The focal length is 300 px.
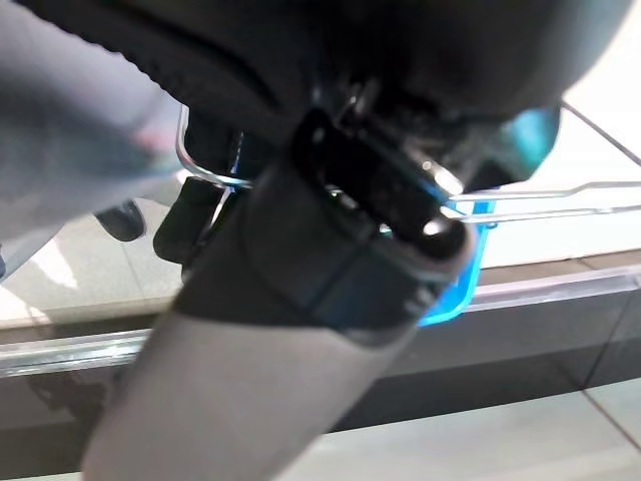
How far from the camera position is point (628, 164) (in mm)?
528

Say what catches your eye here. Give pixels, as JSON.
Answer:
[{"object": "wire handle", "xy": [560, 193]}]
